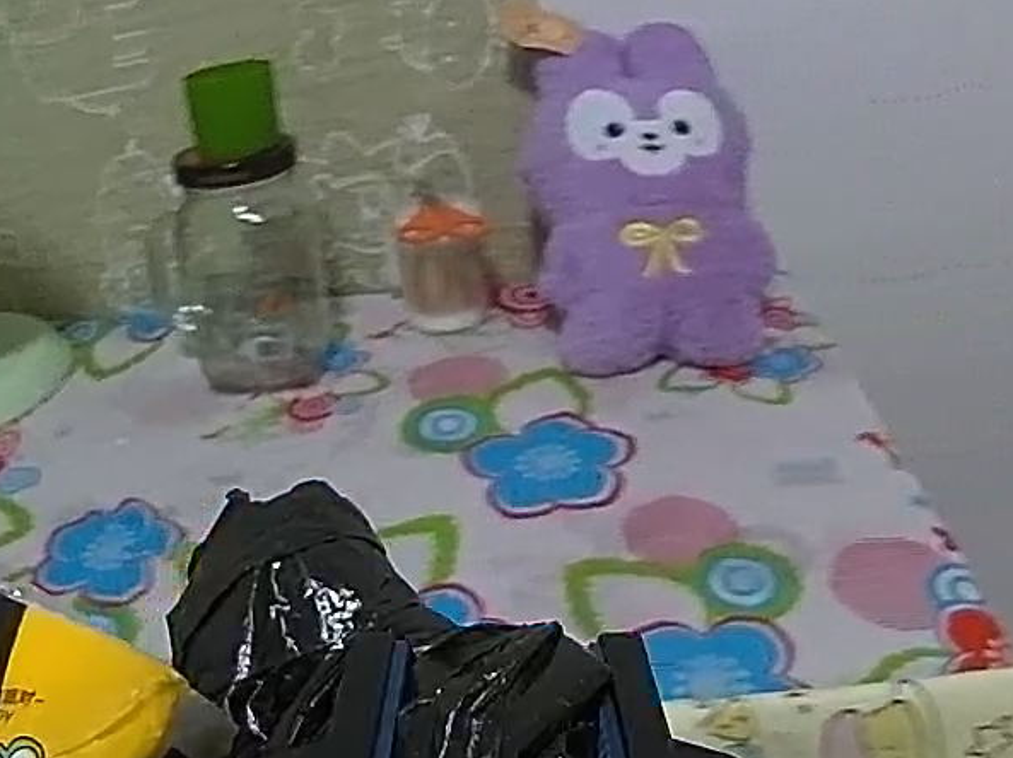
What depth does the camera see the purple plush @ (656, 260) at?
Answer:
22.5 in
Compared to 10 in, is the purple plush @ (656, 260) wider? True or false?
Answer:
false
